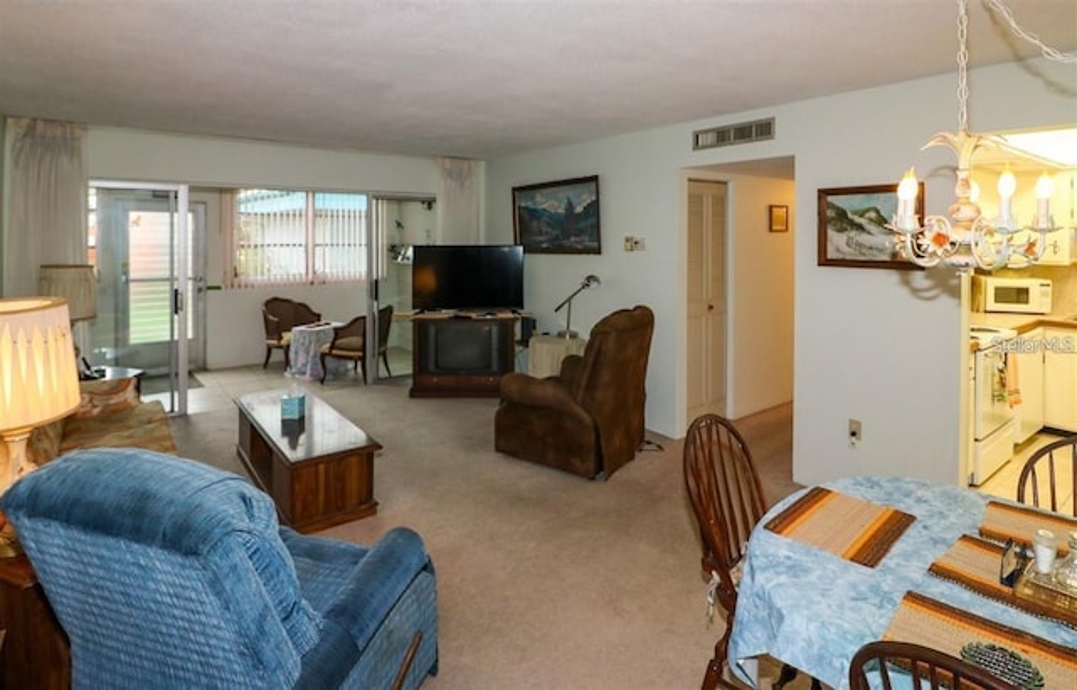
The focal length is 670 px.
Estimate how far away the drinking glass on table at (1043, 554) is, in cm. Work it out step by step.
Edges: (1045, 529), (1045, 574)
Real size ≈ 10.7 cm
Size in pixels = 574 − 529 = 45 px
Depth = focal length × real size ÷ size in pixels = 670 × 10.7 ÷ 45 = 159.3 cm
